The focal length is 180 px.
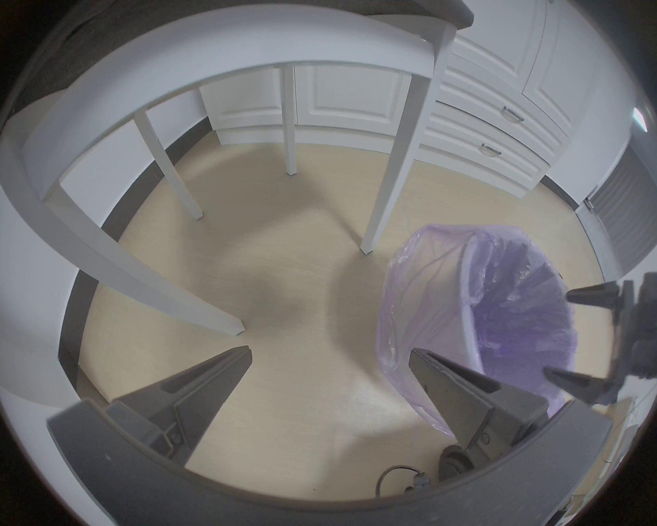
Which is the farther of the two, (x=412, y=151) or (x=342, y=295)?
(x=342, y=295)

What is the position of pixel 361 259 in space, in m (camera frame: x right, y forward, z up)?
(0.078, 0.409, 0.011)

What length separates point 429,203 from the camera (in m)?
0.521

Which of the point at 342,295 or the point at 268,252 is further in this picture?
the point at 268,252

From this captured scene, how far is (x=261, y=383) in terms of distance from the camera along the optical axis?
0.277 m

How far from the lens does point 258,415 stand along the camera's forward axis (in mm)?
248

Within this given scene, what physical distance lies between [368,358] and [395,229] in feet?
1.070

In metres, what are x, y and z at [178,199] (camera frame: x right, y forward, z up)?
(-0.533, 0.495, 0.229)

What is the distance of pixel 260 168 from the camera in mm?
569

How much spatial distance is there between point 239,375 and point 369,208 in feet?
1.625

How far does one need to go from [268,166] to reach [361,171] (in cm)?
33.2

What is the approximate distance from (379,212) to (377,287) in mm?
162

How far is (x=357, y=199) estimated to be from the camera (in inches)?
19.88

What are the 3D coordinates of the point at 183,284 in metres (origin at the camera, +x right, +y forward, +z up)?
(-0.354, 0.359, -0.050)

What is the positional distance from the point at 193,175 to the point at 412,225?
822mm

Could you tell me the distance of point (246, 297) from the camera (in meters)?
0.355

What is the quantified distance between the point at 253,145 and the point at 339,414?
95.1 cm

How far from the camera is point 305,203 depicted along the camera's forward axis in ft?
1.600

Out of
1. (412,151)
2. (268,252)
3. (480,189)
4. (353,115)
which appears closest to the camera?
(412,151)

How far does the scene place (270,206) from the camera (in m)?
0.478

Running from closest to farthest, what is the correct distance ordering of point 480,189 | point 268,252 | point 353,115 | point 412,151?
point 412,151
point 268,252
point 353,115
point 480,189

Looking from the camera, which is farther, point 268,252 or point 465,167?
point 465,167

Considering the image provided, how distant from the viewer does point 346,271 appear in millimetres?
393
